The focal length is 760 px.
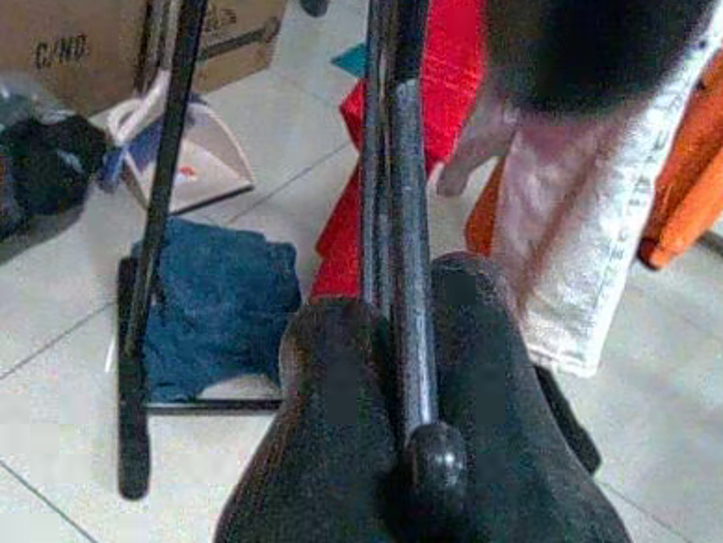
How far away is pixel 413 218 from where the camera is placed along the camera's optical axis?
89 mm

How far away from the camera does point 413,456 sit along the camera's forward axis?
64 mm

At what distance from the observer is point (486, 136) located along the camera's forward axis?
0.924 m

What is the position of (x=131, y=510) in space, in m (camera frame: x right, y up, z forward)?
(-0.279, -0.290, 0.899)

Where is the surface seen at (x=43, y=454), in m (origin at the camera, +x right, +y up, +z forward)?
(-0.390, -0.225, 0.908)

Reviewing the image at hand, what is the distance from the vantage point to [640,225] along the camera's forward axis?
2.336 ft

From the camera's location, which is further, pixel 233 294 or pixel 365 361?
pixel 233 294

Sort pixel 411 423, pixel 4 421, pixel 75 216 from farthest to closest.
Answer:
pixel 75 216, pixel 4 421, pixel 411 423

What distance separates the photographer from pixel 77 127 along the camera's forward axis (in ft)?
3.916

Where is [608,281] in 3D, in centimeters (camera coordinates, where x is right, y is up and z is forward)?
(23.4, -1.1, 72.8)

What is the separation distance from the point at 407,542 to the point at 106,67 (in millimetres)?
1363

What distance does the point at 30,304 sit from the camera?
1054 mm

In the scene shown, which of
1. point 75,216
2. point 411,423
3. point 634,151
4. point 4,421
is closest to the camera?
point 411,423

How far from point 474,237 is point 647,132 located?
382mm

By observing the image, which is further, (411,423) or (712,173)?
(712,173)

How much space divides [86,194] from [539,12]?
45.60 inches

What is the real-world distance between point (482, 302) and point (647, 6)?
43 mm

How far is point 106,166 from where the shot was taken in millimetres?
1241

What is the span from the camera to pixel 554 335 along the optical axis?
2.494 ft

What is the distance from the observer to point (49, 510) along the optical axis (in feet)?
2.842

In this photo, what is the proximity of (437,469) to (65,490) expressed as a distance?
3.072 ft

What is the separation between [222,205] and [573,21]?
1287 mm

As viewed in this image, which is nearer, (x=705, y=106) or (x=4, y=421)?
(x=705, y=106)
